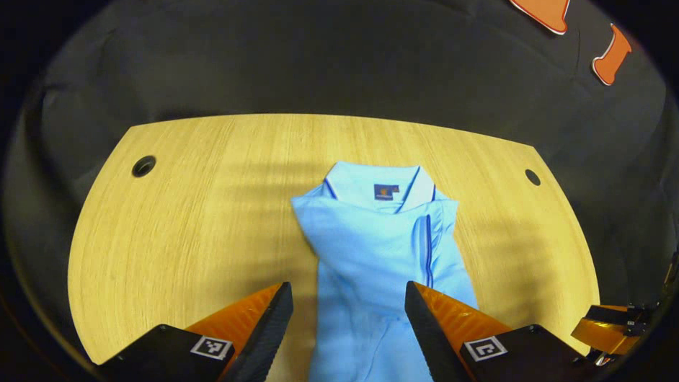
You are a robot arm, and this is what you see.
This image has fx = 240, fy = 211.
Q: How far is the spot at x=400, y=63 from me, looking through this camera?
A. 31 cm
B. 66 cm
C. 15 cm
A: A. 31 cm
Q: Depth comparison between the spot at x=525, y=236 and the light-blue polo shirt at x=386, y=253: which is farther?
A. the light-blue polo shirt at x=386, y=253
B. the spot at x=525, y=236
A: B. the spot at x=525, y=236
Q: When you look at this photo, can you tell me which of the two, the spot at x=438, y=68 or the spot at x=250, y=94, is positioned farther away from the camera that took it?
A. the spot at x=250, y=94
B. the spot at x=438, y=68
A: A. the spot at x=250, y=94
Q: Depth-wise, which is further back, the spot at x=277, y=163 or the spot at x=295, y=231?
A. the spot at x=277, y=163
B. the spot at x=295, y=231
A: A. the spot at x=277, y=163
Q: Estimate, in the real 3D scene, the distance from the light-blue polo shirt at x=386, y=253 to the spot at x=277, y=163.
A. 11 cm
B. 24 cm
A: B. 24 cm
